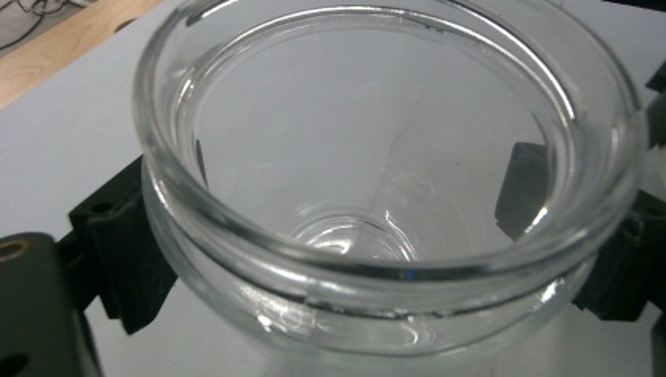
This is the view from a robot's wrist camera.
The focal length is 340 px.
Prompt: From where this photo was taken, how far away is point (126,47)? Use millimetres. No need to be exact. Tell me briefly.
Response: Close to 319 mm.

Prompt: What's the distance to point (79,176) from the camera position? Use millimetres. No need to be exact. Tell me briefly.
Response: Point (79,176) sits about 237 mm away.

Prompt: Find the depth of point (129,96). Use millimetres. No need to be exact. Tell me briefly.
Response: Close to 283 mm.

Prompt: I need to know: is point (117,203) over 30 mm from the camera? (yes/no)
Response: yes

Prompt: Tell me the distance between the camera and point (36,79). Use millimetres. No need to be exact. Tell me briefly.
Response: 304 mm, roughly.

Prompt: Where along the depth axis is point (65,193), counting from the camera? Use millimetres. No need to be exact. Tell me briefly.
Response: About 228 mm from the camera.

